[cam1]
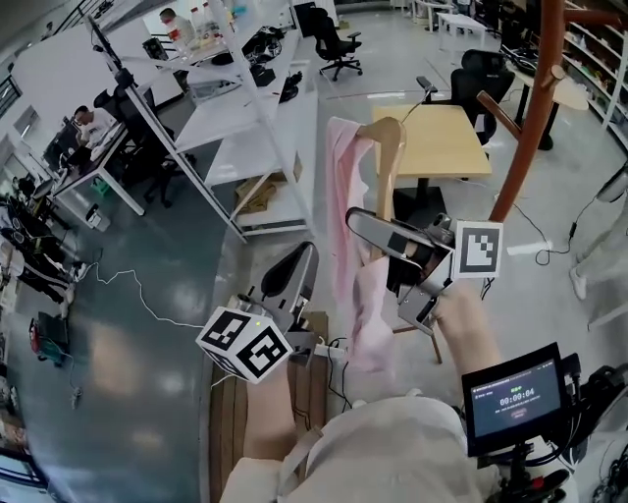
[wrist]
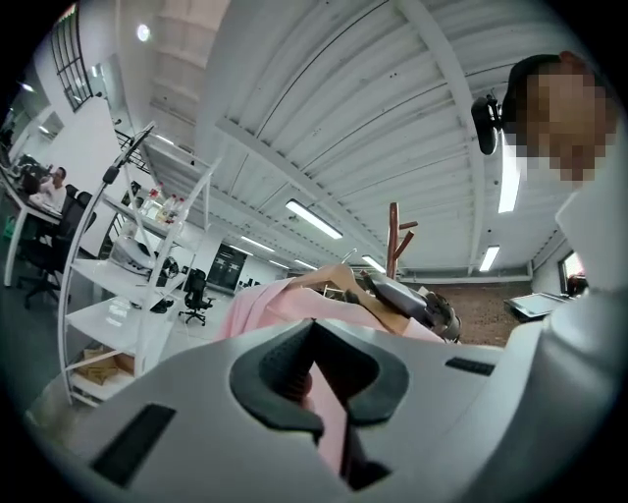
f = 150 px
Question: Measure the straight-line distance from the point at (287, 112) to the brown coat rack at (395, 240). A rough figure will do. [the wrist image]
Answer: 1.6 m

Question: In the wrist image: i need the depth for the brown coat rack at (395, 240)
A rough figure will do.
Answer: 0.4 m

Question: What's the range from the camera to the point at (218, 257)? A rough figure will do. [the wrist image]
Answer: 4.5 m

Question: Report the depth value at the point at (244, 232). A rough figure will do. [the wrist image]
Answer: 4.6 m

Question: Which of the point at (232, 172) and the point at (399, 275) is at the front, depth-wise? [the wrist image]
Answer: the point at (232, 172)

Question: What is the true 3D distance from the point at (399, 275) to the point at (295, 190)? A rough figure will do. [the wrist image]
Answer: 3.9 m

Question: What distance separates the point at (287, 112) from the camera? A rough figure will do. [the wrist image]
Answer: 1.2 m

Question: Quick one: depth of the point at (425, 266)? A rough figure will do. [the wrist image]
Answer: 3.8 m

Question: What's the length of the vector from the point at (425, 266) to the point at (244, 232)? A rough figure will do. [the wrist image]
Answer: 5.8 m

